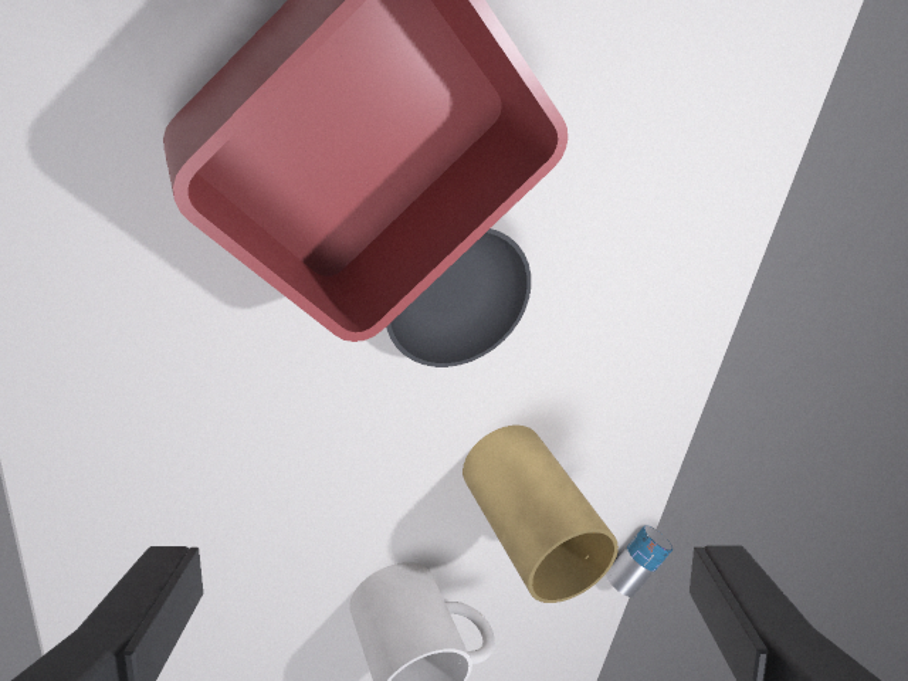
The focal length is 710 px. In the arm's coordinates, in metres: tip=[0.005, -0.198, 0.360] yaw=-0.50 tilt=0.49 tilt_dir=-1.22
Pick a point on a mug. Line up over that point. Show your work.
Mug: at (538, 514)
Going straight down, the gripper lands at: (246, 154)
Gap right in the image ≈ 0.140 m
Gap up in the image ≈ -0.232 m
Image right, in the arm's axes = (cos(yaw), sin(yaw)) = (cos(-0.50), sin(-0.50)) = (0.878, -0.479)
Image up, in the arm's axes = (-sin(yaw), cos(yaw)) = (0.479, 0.878)
Move = gap right * image right + gap up * image up = 0.140 * (0.878, -0.479) + (-0.232) * (0.479, 0.878) = (0.012, -0.271) m
Goal = tip + move = (0.005, -0.198) + (0.012, -0.271) = (0.017, -0.469) m
Distance to move = sqrt(0.012^2 + (-0.271)^2) = 0.271 m
Lined up before moving (within 0.02 m)? 0.271 >= 0.02, so no
